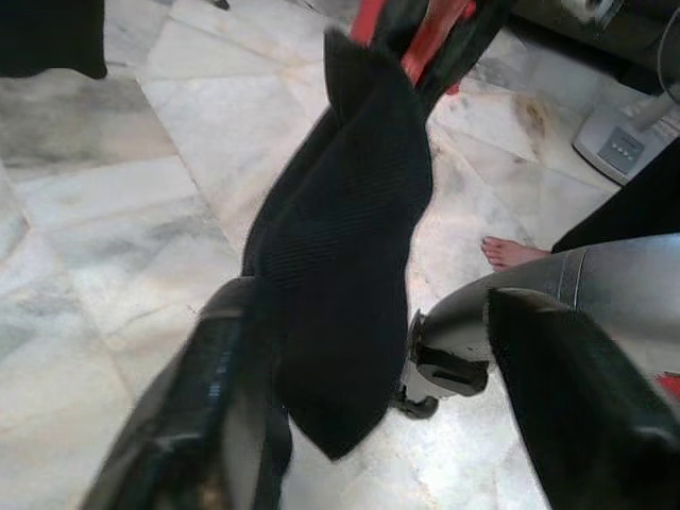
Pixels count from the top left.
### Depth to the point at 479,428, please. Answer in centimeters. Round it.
I'd say 82 cm.

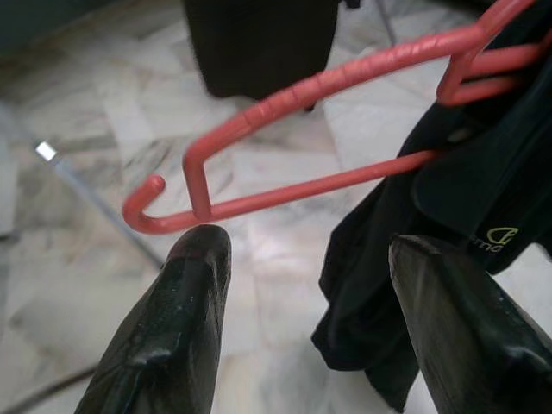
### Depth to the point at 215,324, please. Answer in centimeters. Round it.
I'd say 7 cm.

